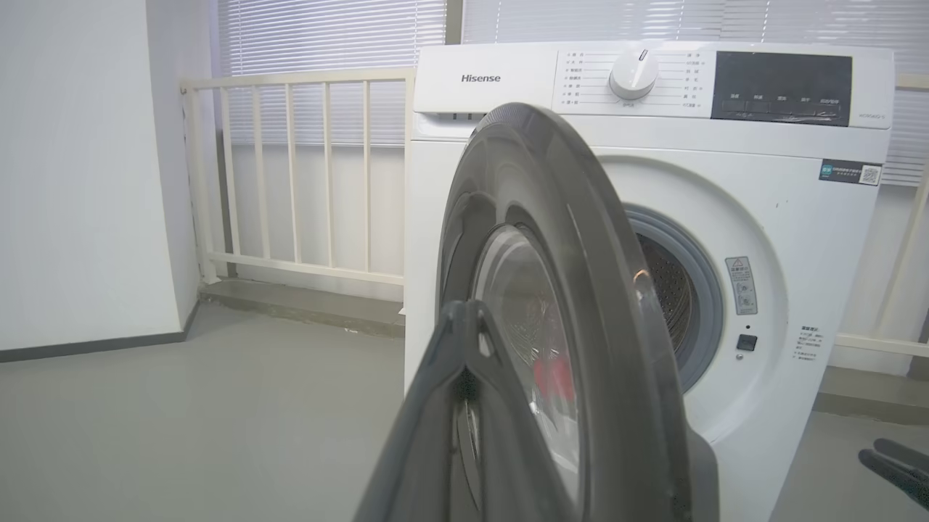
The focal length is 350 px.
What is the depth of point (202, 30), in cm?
135.7
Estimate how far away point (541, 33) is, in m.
1.044
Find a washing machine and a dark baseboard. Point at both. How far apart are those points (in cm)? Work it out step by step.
Washing machine: pixel (734, 129), depth ≈ 40.8 cm
Dark baseboard: pixel (75, 346), depth ≈ 122.0 cm
Gap across the image ≈ 182.9 cm
Depth gap = 122.0 − 40.8 = 81.2 cm
Total distance = √(gap across the image² + depth gap²) = √(182.9² + 81.2²) = 200.1 cm
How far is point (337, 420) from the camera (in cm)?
94.6
